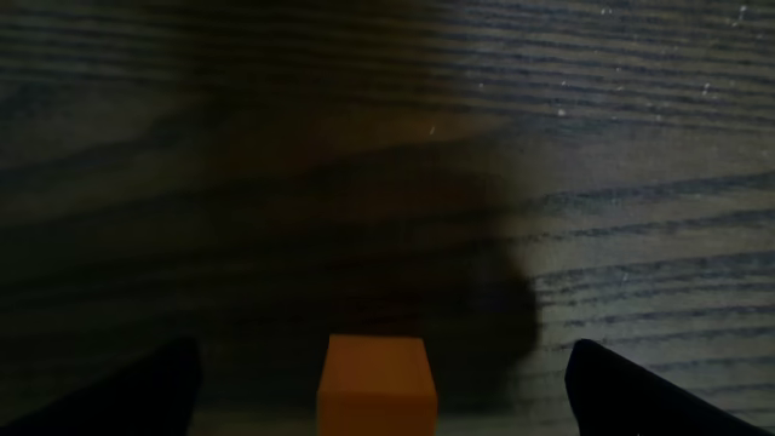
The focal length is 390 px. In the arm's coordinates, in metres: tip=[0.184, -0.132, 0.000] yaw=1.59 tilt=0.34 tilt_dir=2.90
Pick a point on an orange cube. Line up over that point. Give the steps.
Orange cube: at (377, 382)
Where the gripper would land: (379, 364)
Gap right in the picture ≈ -0.001 m
Gap up in the picture ≈ 0.001 m
Picture right, in the arm's axes = (cos(yaw), sin(yaw)) = (cos(1.59), sin(1.59)) = (-0.019, 1.000)
Picture up, in the arm's axes = (-sin(yaw), cos(yaw)) = (-1.000, -0.019)
Move = gap right * picture right + gap up * picture up = -0.001 * (-0.019, 1.000) + 0.001 * (-1.000, -0.019) = (-0.001, -0.001) m
Target = tip + move = (0.184, -0.132) + (-0.001, -0.001) = (0.183, -0.133) m
Distance to move = sqrt((-0.001)^2 + (-0.001)^2) = 0.001 m
Lined up to begin with (within 0.02 m)? 0.001 < 0.02, so yes
